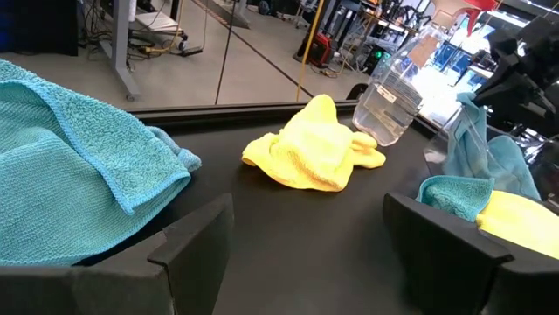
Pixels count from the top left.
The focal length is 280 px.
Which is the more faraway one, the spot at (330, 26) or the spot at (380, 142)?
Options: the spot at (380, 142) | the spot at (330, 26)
the spot at (330, 26)
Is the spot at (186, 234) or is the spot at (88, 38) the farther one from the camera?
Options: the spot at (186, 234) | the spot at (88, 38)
the spot at (88, 38)
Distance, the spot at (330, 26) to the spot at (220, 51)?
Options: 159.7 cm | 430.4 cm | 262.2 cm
159.7 cm
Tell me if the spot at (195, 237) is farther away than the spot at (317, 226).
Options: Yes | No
No
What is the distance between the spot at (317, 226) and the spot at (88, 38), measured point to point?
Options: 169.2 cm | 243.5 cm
243.5 cm
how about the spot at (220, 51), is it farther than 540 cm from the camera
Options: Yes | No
No
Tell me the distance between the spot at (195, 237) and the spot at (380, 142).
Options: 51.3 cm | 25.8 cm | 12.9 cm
51.3 cm
